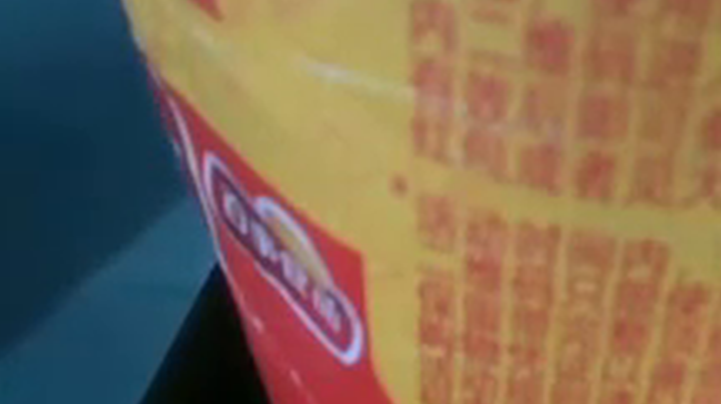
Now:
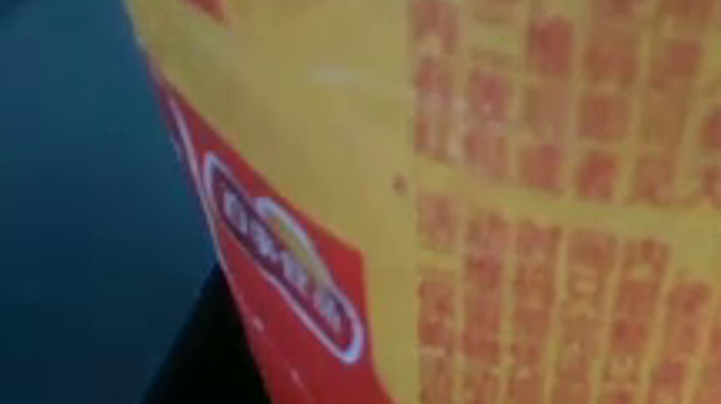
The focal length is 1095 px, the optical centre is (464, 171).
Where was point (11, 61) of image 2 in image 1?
out of view
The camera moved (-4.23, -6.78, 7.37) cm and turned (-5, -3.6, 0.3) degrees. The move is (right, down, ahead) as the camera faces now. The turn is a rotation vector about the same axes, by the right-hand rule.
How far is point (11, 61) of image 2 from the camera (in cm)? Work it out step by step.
Match in image 1: out of view, so can't triangulate
Estimated depth ≈ 30.9 cm
